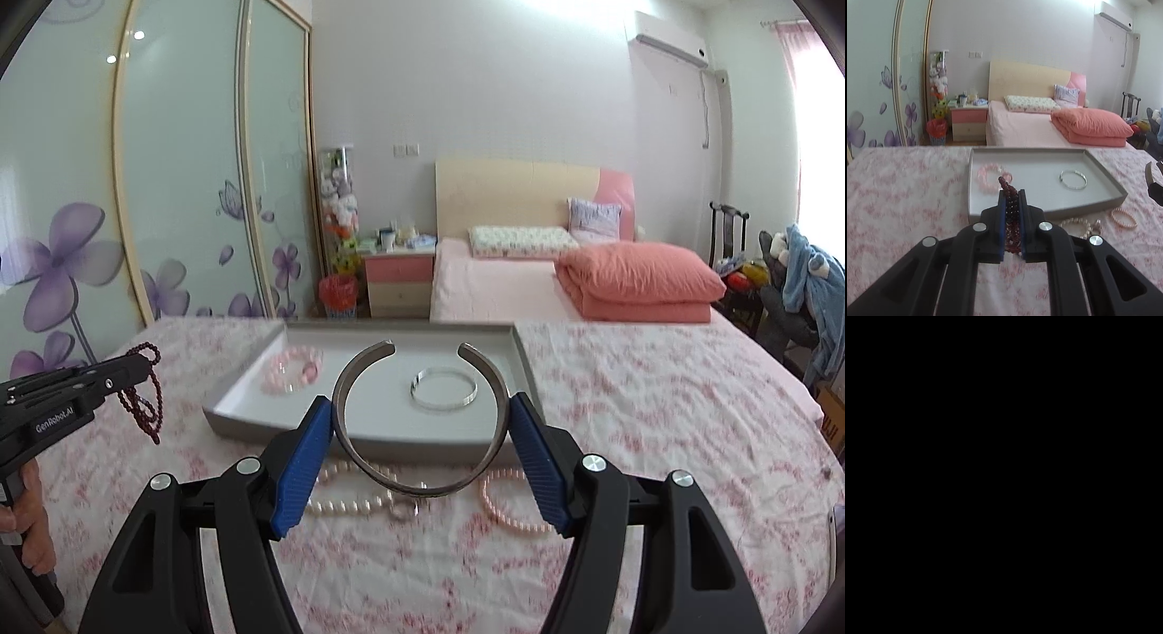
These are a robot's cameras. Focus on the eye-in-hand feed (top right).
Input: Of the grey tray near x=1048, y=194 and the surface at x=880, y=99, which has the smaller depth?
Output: The grey tray near x=1048, y=194.
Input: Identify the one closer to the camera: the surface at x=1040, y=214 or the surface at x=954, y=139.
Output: The surface at x=1040, y=214.
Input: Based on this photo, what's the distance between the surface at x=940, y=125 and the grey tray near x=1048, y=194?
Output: About 179.0 centimetres.
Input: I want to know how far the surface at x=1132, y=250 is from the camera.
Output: About 19.3 centimetres.
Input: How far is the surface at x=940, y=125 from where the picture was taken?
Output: About 183.1 centimetres.
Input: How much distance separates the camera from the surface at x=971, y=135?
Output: About 205.0 centimetres.
